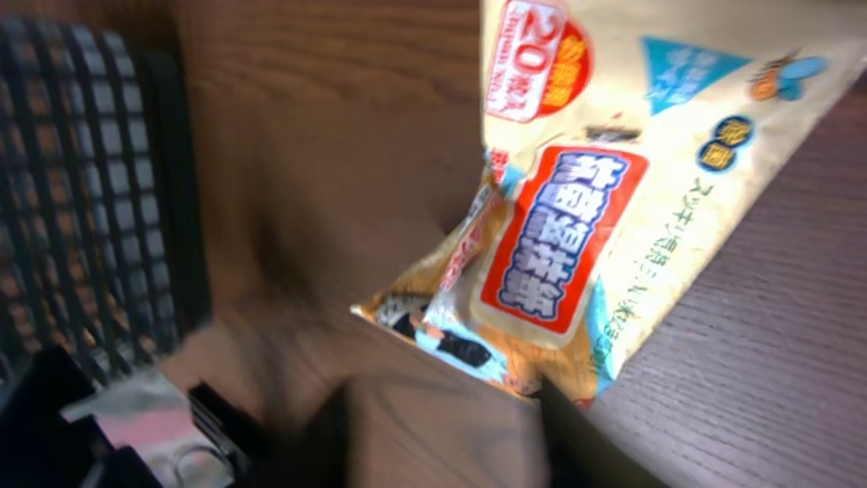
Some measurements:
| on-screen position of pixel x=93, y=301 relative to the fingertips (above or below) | above |
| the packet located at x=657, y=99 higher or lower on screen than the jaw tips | higher |
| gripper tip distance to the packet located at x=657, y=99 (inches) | 5.0 |
